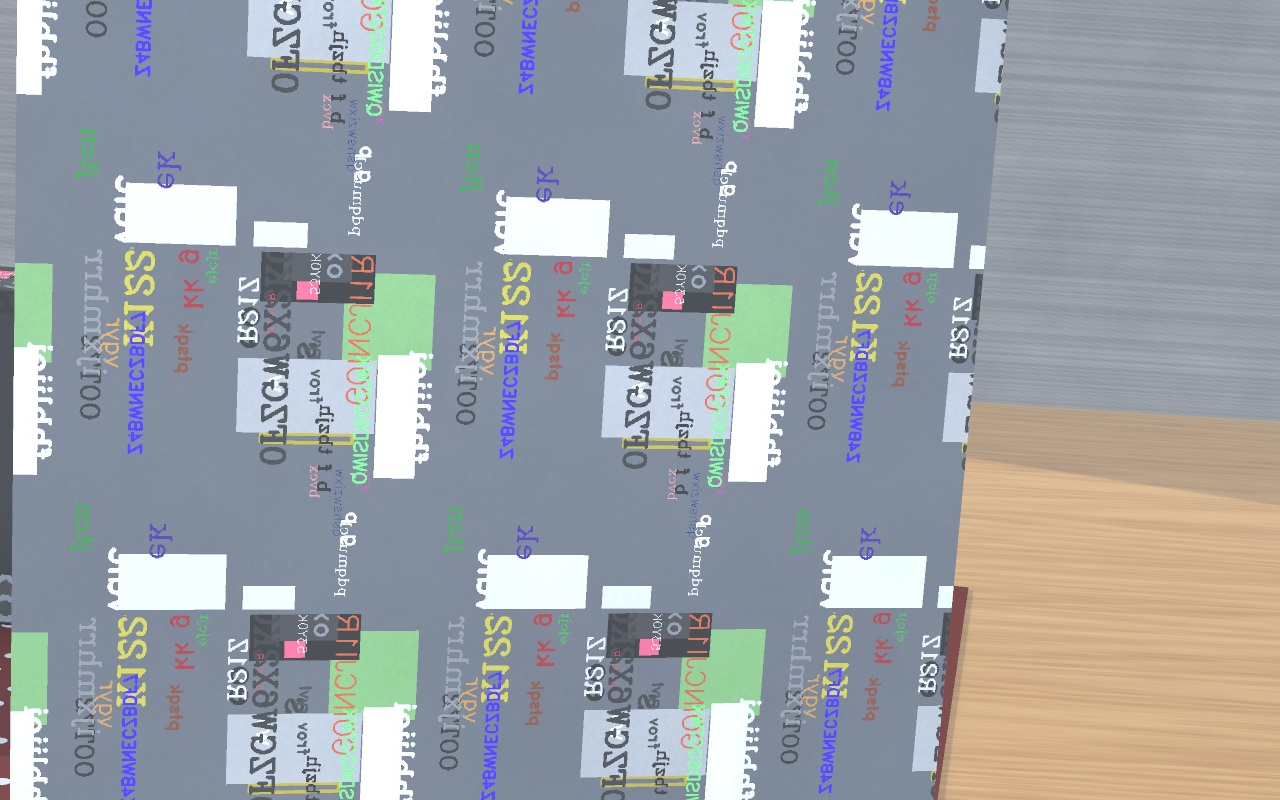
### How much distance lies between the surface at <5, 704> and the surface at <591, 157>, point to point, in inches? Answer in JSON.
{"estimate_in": 10.3}

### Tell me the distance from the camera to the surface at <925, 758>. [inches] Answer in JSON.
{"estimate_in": 16.2}

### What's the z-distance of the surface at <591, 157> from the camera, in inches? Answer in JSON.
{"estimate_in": 14.8}

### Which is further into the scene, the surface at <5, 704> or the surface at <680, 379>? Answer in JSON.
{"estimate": "surface at <5, 704>"}

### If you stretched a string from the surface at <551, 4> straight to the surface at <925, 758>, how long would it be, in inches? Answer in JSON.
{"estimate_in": 5.8}

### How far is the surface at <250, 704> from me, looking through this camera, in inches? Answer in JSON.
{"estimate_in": 15.1}

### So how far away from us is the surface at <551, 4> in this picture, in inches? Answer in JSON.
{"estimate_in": 14.5}

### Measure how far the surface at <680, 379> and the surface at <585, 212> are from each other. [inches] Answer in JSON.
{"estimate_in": 1.3}

